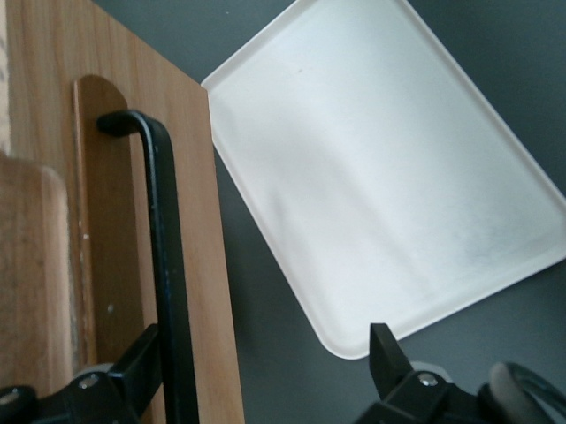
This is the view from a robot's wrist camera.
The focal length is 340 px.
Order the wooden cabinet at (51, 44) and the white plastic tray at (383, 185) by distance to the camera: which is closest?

the wooden cabinet

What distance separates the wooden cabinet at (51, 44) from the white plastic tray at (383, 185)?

11.8 inches

